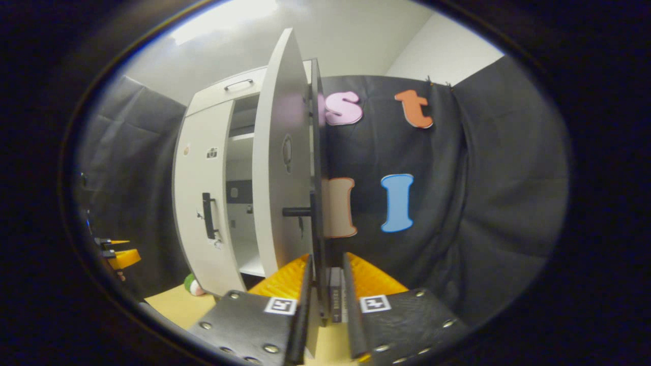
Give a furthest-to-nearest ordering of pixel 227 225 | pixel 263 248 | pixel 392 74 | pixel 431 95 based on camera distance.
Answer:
pixel 392 74 → pixel 431 95 → pixel 227 225 → pixel 263 248

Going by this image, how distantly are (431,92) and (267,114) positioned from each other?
1.04 meters

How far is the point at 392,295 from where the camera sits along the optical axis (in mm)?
65

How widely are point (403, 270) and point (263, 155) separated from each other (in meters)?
0.95

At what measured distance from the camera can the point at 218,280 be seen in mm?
394

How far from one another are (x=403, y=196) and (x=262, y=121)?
738mm

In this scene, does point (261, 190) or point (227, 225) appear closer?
point (261, 190)

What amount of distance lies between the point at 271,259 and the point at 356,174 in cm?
67.8

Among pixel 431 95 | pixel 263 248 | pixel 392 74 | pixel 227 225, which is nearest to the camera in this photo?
pixel 263 248

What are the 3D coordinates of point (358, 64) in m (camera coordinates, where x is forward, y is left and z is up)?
(1.608, -0.442, 1.913)

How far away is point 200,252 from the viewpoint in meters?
0.39

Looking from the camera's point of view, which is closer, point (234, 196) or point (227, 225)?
point (227, 225)

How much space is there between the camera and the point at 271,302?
6.2 cm

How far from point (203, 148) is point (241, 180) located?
12.69 inches

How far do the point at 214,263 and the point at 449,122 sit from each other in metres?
1.25

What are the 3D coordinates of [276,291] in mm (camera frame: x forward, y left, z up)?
(79, 31, -74)

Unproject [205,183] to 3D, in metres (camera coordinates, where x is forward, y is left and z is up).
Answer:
(0.395, 0.366, 0.013)

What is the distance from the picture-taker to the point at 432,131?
2.203 ft

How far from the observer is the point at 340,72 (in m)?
1.77

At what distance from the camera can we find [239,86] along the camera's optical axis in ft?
1.31

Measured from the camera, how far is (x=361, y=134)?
2.432ft

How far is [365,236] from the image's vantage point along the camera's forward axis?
75.7 centimetres

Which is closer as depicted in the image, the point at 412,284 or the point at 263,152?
the point at 263,152
